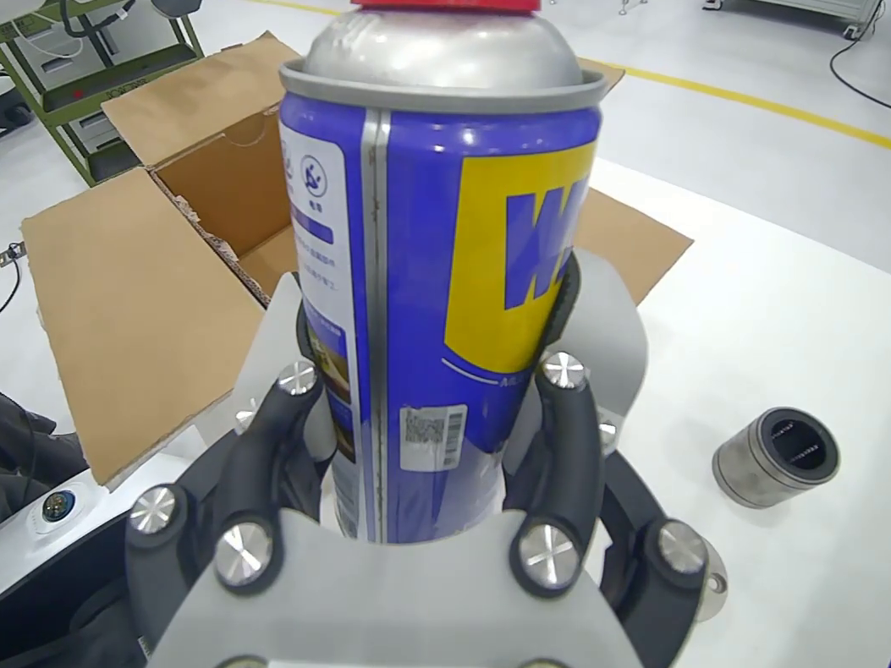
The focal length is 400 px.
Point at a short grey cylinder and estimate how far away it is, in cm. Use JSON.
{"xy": [783, 451], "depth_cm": 25.5}
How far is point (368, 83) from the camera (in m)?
0.063
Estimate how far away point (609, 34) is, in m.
2.540
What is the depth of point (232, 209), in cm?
48.0
